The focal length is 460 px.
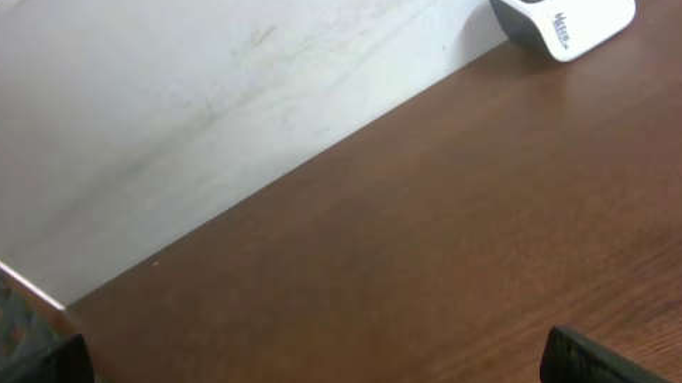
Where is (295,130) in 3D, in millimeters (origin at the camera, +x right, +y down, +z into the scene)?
(-64, -84, 629)

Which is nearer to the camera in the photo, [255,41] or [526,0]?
[526,0]

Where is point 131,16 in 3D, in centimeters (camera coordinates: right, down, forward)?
(-25.2, -21.1, 53.7)

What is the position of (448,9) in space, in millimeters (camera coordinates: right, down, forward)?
(133, -226, 572)

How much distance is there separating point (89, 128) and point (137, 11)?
0.17 m

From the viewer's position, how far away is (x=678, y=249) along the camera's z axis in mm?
263

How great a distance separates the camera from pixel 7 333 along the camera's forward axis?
27.9 centimetres

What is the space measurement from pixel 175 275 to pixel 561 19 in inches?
21.15

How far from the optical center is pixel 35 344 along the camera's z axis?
294mm

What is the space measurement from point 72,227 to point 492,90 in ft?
2.02

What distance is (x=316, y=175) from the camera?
59.6 cm

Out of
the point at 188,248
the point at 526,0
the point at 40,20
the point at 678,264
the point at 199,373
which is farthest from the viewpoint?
the point at 188,248

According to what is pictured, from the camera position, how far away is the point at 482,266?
0.33m

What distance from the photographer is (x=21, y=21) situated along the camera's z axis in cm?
52.7

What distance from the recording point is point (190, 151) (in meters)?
0.63

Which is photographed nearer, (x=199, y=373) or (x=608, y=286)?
(x=608, y=286)

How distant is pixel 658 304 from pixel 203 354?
0.36 meters

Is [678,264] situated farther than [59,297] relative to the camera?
No

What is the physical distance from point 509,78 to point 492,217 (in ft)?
0.73

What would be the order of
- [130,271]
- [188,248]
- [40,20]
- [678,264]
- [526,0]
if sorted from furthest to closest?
[130,271] → [188,248] → [40,20] → [526,0] → [678,264]

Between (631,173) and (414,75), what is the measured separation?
33.7 cm

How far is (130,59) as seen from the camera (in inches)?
22.09

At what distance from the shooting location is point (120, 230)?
26.73 inches
